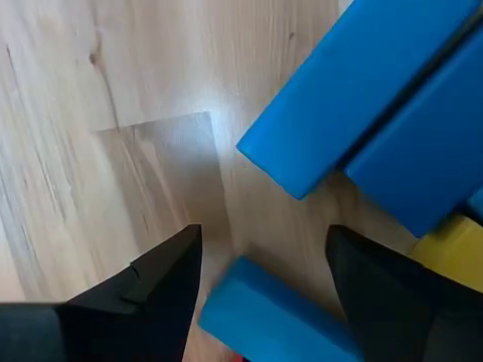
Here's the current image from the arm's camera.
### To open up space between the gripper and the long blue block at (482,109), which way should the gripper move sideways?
left

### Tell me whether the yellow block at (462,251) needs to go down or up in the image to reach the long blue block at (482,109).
up

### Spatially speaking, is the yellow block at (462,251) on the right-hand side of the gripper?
yes

